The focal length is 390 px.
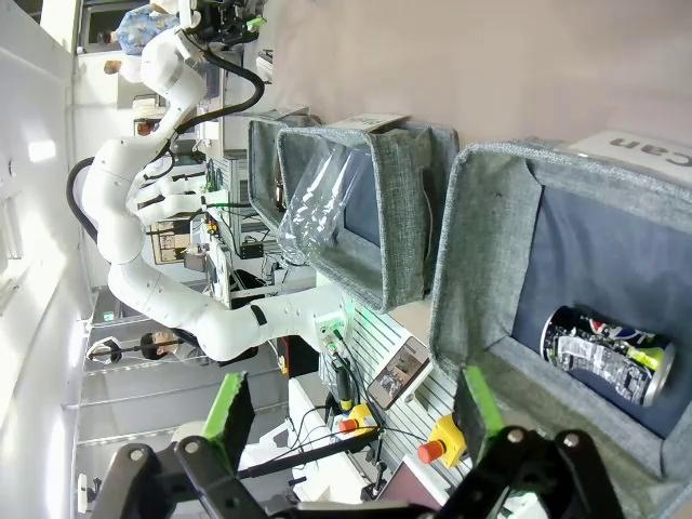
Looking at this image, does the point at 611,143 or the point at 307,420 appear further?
the point at 307,420

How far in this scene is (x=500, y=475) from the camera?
0.083 m

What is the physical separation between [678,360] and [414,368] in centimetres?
53.6

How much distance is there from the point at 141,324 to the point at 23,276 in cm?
249.0

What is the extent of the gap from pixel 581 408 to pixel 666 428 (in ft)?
0.296

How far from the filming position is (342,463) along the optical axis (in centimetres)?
94.8

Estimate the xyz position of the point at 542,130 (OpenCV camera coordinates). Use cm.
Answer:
(18.2, -12.7, 31.5)

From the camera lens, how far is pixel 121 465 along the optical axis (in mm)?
81

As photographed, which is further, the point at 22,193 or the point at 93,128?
the point at 93,128

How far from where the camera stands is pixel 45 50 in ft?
9.739

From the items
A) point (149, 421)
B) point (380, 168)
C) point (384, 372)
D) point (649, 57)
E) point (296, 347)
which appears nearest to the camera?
point (649, 57)

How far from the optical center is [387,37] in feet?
1.615

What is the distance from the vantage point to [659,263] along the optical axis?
22.8 cm

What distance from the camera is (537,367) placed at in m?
0.348

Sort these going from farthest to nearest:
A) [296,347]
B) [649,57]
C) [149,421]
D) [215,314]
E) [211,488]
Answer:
[149,421] > [296,347] > [215,314] > [649,57] > [211,488]

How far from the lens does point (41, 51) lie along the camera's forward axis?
2.851 m

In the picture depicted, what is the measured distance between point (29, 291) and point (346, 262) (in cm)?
363.8

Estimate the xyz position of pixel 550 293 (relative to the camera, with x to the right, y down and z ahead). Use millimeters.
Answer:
(191, 25, 330)

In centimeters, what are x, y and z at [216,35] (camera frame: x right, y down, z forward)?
(-28.2, -50.7, 71.5)

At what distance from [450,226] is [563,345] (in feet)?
0.464

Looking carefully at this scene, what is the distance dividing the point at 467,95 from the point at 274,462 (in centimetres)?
68.0

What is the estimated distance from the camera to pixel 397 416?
88.3 cm

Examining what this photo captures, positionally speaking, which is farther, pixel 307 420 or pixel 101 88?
pixel 101 88
